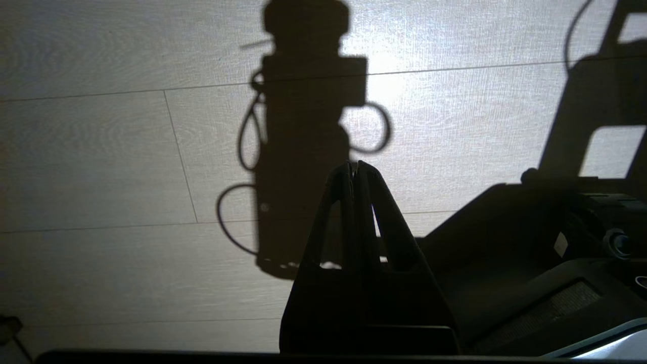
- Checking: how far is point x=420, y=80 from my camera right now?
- 404 mm.
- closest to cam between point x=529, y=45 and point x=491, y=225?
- Point x=529, y=45.
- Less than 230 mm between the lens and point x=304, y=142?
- Nope.
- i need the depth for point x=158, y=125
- 436 mm.
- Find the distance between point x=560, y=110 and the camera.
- 413 mm.
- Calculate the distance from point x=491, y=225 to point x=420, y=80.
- 237 mm.
